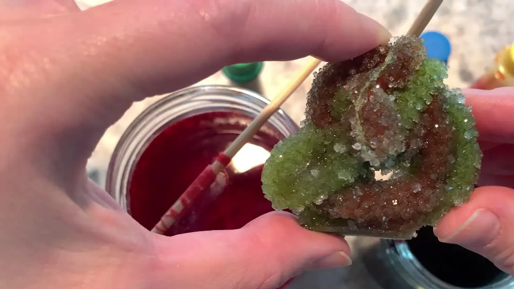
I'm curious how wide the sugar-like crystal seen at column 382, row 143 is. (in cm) 6.3 cm
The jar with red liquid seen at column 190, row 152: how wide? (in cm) 8.2 cm
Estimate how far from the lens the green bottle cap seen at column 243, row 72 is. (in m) 0.267 m
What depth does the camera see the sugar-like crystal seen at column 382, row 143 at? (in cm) 16.0 cm
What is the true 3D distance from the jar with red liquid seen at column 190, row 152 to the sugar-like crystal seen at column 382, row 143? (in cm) 10.9 cm
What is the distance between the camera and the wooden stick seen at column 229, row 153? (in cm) 22.2 cm
